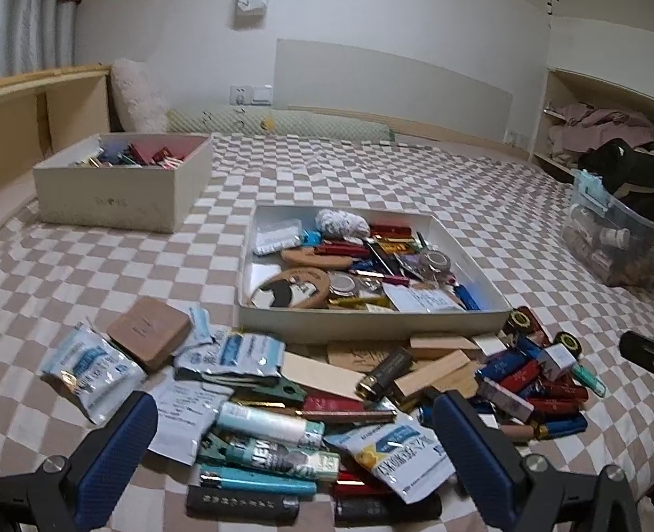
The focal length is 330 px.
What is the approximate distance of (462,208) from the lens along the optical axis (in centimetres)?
77.7

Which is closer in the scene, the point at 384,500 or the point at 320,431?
the point at 384,500

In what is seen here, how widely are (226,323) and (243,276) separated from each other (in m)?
0.055

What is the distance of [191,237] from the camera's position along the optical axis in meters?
0.502

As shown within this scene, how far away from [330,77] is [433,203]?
81.8 centimetres

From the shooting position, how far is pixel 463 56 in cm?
122.0

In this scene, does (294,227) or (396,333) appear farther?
(294,227)

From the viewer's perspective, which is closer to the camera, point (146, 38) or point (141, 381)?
point (141, 381)

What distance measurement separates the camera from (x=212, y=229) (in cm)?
53.3

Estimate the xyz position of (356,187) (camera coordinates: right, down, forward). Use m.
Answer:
(0.072, -0.187, 0.769)

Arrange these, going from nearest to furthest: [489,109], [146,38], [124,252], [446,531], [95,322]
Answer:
[446,531], [95,322], [124,252], [146,38], [489,109]

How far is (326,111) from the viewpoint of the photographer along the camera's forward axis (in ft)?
4.252

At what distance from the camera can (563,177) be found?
1.351 meters

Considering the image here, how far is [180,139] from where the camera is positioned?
0.657 m

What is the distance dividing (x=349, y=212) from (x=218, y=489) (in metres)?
0.445

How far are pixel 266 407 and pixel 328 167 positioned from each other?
0.737 m

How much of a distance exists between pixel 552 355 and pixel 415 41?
1.394 m

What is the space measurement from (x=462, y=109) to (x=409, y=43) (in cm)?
40.7

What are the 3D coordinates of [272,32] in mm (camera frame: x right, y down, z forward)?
(-186, -952, 1072)

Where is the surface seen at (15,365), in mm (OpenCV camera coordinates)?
(-308, 90, 204)

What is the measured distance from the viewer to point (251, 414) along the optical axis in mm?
223

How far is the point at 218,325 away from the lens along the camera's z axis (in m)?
0.336

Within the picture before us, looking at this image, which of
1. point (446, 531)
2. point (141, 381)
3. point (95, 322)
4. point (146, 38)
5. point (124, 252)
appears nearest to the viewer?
point (446, 531)
